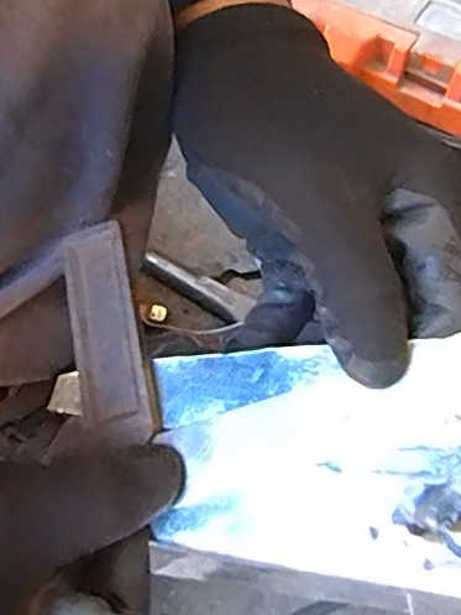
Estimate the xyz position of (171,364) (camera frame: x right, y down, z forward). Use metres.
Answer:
(-0.022, 0.020, 0.278)

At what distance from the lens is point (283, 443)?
0.829 feet

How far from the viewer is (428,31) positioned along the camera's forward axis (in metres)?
0.469

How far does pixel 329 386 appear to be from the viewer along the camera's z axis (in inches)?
9.78

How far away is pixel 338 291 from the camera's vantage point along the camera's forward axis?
8.72 inches

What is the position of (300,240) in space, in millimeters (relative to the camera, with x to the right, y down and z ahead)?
(23, -22, 222)

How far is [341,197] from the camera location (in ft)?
0.722

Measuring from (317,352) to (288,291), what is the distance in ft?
0.131

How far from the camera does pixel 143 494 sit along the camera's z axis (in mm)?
242

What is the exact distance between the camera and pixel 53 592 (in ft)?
0.759

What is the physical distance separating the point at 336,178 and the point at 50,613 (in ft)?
0.501

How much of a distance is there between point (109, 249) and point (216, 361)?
0.067m

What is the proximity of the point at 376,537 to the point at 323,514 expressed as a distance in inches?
0.74

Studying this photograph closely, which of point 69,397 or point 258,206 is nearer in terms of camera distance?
point 258,206

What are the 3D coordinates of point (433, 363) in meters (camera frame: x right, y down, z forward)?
(0.069, 0.018, 0.236)

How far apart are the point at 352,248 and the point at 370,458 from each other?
7.0cm

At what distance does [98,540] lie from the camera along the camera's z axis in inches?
9.19

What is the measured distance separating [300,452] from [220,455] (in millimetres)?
30

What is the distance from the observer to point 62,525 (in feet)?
0.732
